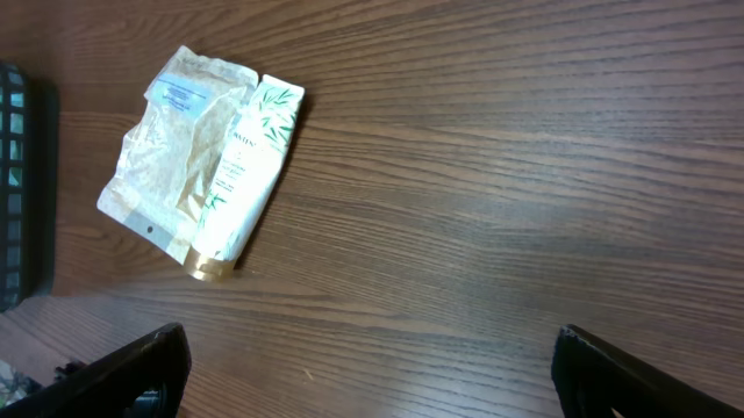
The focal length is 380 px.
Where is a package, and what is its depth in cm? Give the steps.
Pixel: (154, 195)
Endpoints: (139, 234), (212, 59)
Size in the image = sqrt((212 - 139)^2 + (234 - 59)^2) = 190 px
Actual size ≈ 22.0 cm
Distance from the camera = focal length * actual size / size in the image = 380 * 22.0 / 190 = 44.0 cm
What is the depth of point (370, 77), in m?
0.343
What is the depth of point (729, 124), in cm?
23.6
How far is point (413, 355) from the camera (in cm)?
32.6
